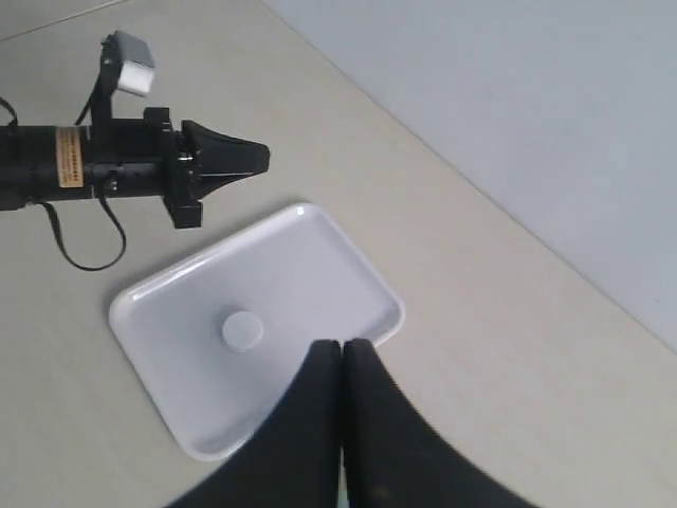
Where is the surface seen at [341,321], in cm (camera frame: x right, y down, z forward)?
(0.4, 9.3, 54.9)

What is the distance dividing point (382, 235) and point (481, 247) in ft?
0.405

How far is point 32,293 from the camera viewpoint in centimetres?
52.1

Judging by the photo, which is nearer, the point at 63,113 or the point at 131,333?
the point at 131,333

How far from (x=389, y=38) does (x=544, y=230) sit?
0.305 m

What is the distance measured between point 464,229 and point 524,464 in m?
0.266

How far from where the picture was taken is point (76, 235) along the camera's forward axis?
0.560 meters

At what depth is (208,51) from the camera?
0.730m

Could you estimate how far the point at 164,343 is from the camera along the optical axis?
20.09 inches

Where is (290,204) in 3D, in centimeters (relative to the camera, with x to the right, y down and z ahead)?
(-5.5, -3.4, 61.6)

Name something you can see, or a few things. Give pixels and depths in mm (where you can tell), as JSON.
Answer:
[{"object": "tray", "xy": [318, 266], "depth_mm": 580}, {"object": "small grey box", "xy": [133, 62]}]

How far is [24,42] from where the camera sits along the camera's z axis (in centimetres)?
68.8

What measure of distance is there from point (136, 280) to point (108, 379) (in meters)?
0.102

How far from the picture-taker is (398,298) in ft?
1.853

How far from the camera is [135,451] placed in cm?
46.0

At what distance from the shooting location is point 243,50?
74.2 cm

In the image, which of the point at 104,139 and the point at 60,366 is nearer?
the point at 104,139
